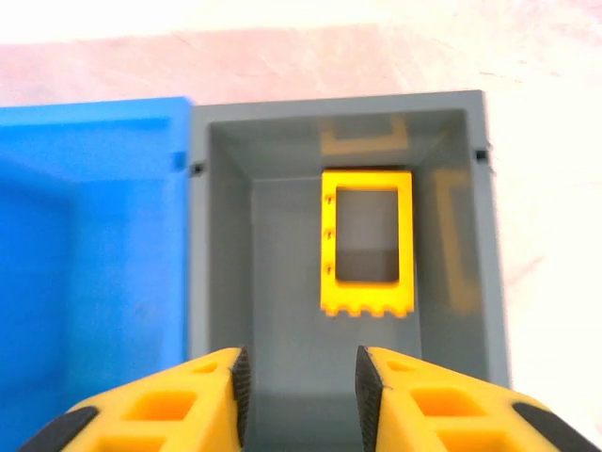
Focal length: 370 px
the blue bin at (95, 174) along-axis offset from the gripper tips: 213 mm
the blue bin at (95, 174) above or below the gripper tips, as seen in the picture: above
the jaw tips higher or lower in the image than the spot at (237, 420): higher
